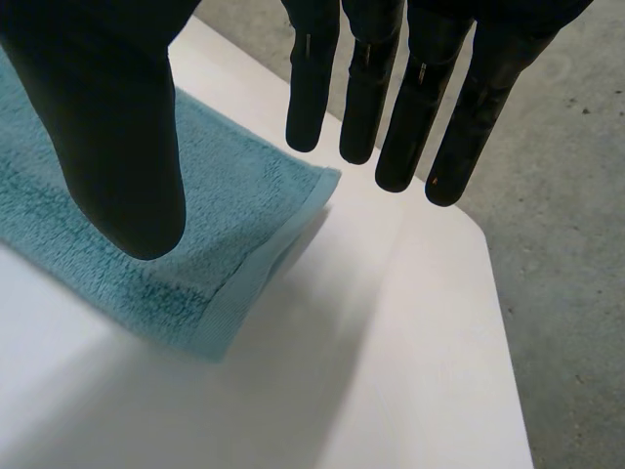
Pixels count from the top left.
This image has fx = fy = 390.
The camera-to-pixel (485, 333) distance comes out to 327 millimeters.
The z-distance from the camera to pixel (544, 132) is 551 millimeters.
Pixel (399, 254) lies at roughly 356 millimeters from the camera.
